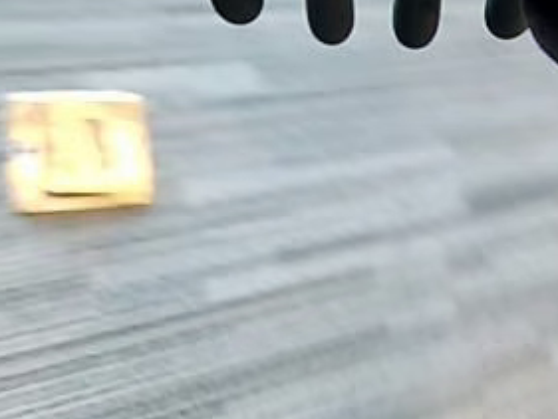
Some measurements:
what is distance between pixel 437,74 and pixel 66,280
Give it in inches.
~17.6 inches.

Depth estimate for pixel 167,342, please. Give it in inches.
~23.2 inches.

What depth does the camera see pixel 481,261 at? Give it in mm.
~669 millimeters.

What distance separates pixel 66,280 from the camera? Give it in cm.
~58.0 centimeters.

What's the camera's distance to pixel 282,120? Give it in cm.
~65.5 centimeters.

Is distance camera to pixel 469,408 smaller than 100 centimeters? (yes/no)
Yes.

